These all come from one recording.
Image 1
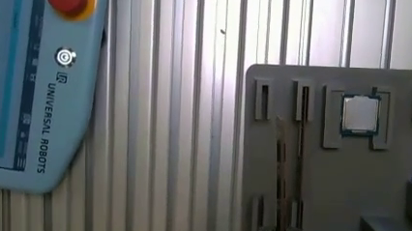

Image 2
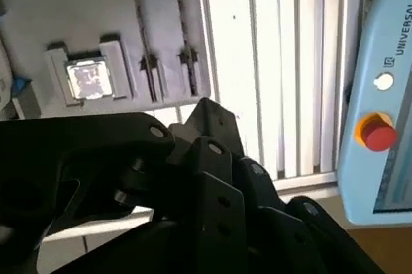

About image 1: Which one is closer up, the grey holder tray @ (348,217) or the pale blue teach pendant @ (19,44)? pale blue teach pendant
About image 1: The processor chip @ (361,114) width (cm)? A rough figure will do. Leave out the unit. 3
